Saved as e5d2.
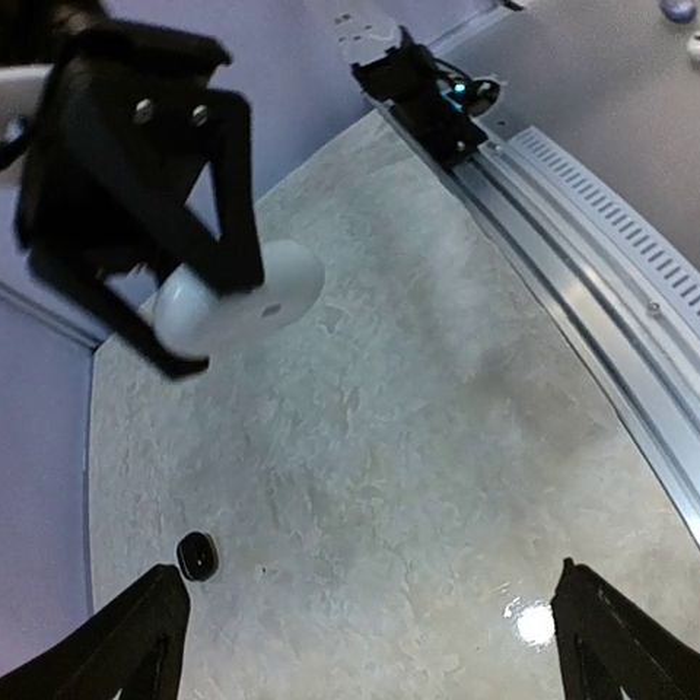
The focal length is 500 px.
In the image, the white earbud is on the left.
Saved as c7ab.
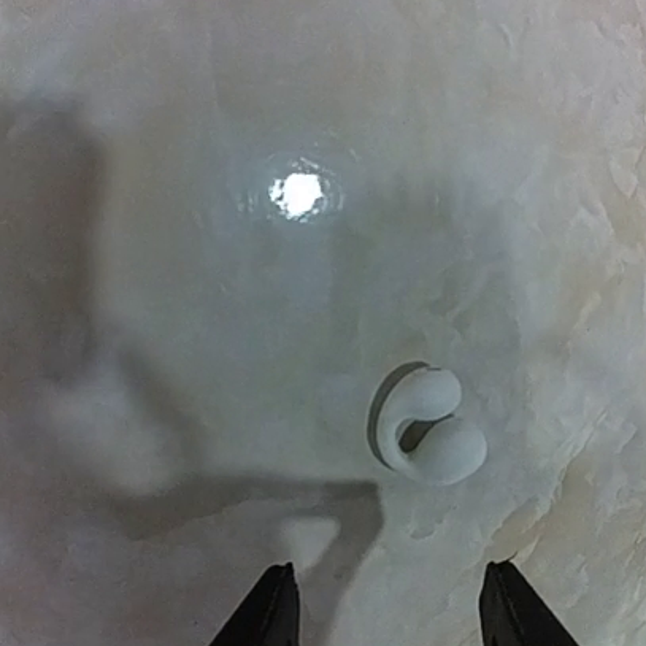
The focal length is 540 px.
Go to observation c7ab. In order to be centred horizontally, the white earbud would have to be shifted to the left.
